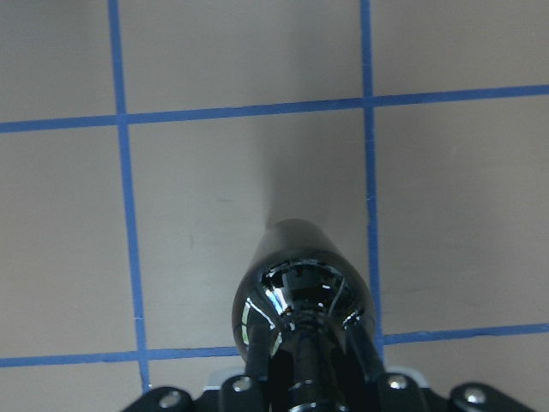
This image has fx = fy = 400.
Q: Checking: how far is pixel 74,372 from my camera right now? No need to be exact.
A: 41 cm
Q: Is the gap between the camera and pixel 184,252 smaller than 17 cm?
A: No
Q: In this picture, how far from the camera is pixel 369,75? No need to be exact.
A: 38 cm
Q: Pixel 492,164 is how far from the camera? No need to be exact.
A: 39 cm
